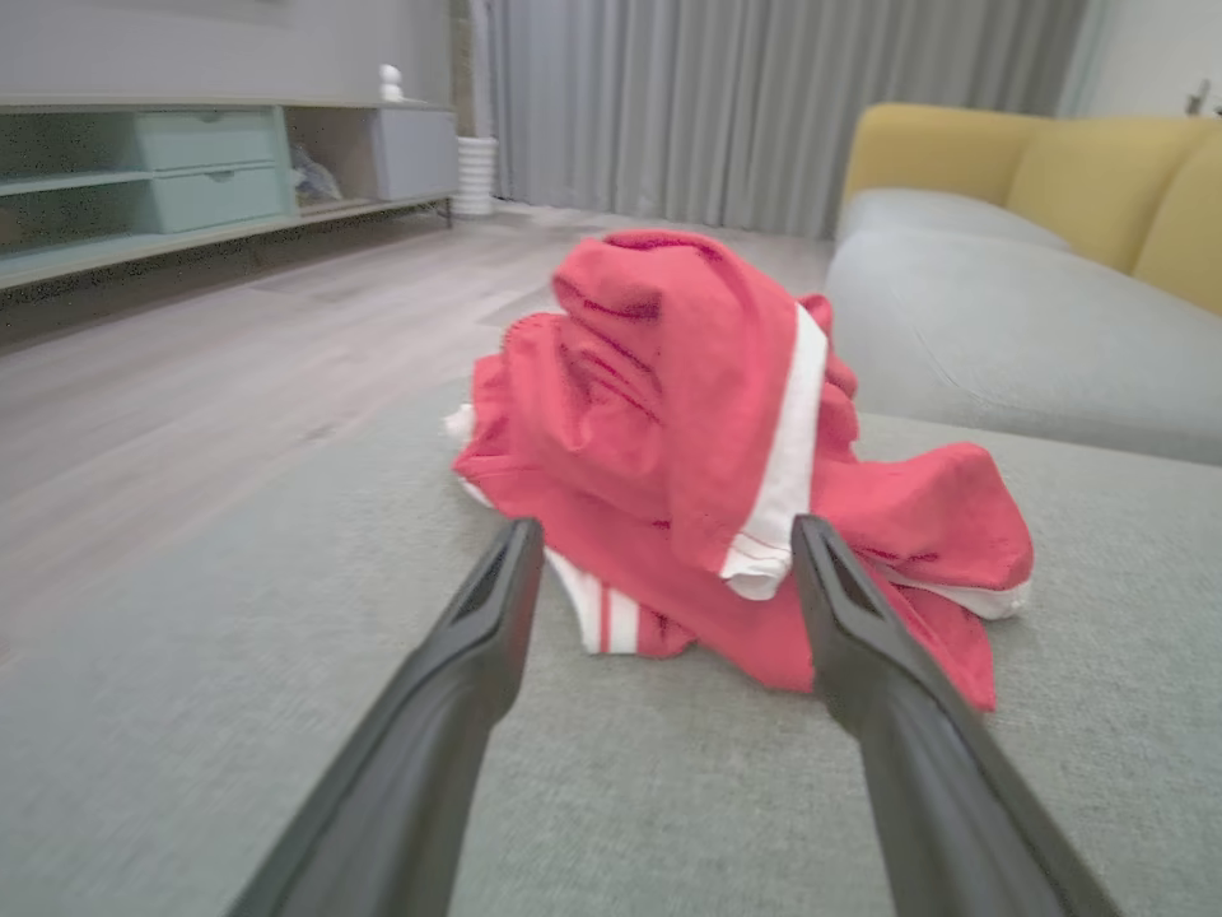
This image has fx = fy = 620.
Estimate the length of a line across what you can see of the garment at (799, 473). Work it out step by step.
Real size ≈ 23.8 cm
Opposite edges: (468, 408), (1021, 518)
Size in pixels = sqrt((1021 - 468)^2 + (518 - 408)^2) = 564 px
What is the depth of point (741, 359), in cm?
20.9
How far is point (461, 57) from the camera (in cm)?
282.6
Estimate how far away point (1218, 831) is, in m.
0.17
